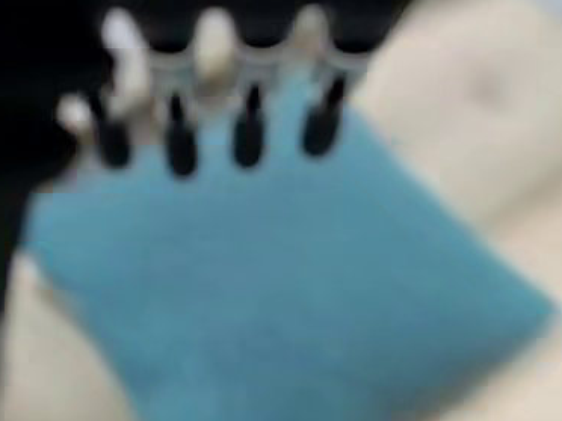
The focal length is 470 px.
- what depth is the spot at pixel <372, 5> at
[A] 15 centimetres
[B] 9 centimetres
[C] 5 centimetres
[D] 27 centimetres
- B
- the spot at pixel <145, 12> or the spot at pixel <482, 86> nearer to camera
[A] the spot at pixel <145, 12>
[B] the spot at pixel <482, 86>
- A
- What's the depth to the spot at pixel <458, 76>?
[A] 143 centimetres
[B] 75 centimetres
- B
